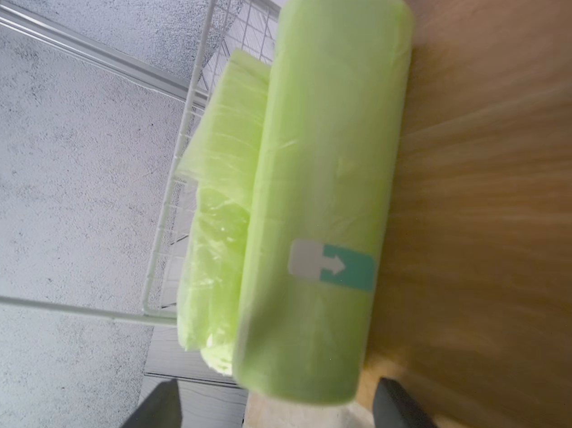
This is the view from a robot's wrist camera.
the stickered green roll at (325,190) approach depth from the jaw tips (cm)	2.3
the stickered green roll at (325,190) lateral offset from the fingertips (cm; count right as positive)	+1.3
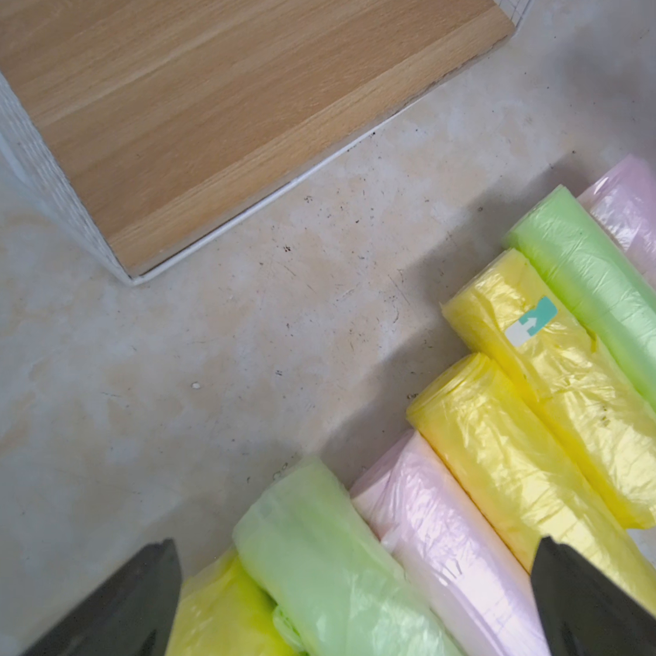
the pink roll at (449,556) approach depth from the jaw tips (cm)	4.9
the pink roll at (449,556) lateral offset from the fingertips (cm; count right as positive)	+4.5
